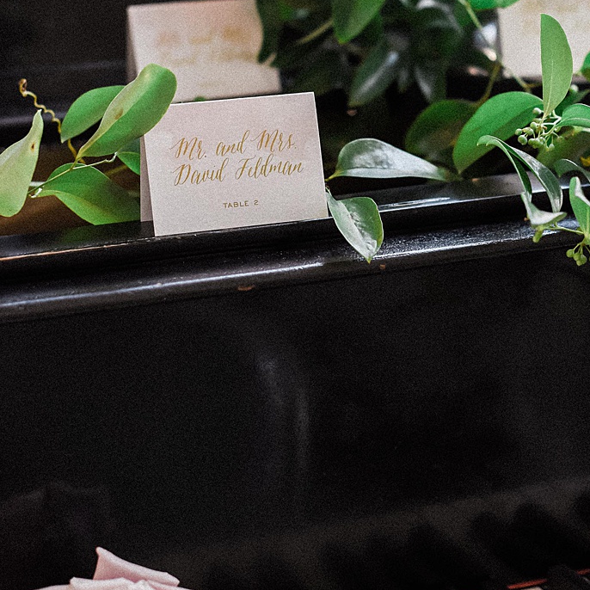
Lengthwise, the blush place card at 234,164 comes in at around 8.5 cm.
The blush place card at 234,164 appears at a camera distance of 93.1 cm.
